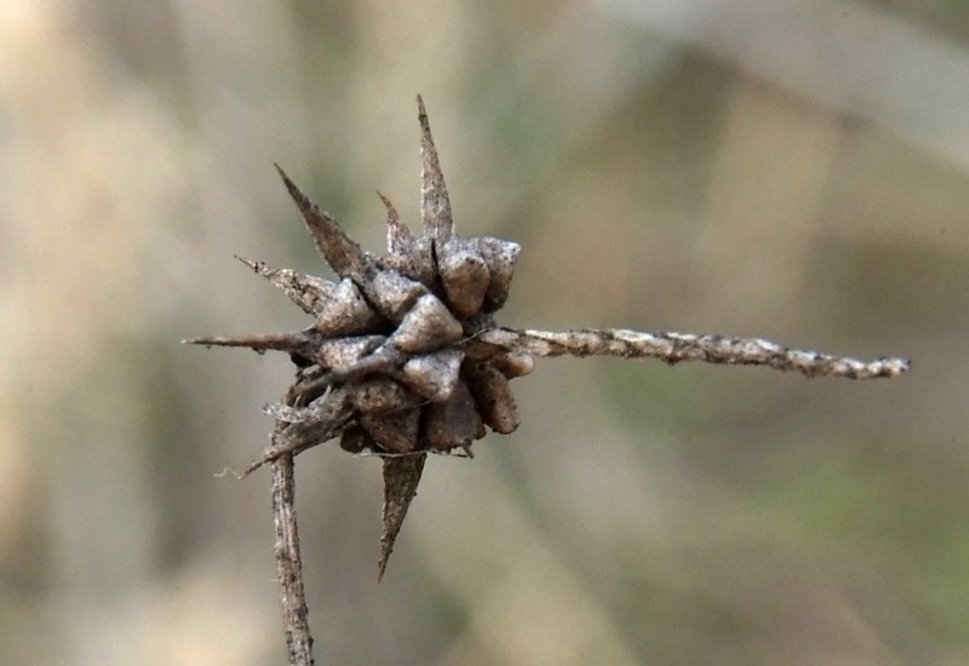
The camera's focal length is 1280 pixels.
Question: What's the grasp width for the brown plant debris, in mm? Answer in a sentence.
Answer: The brown plant debris is approximately 16 millimetres in width.

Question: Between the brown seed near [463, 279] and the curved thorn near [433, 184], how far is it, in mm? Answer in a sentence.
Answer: The distance from the curved thorn near [433, 184] to the brown seed near [463, 279] is 3 millimetres.

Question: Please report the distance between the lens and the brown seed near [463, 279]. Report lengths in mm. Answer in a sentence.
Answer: The camera sees the brown seed near [463, 279] at a depth of 43 millimetres.

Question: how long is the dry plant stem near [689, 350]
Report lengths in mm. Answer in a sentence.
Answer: Along its longest axis, the dry plant stem near [689, 350] measures 14 millimetres.

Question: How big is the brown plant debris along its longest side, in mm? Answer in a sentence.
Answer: Physically, the brown plant debris is about 24 millimetres in length.

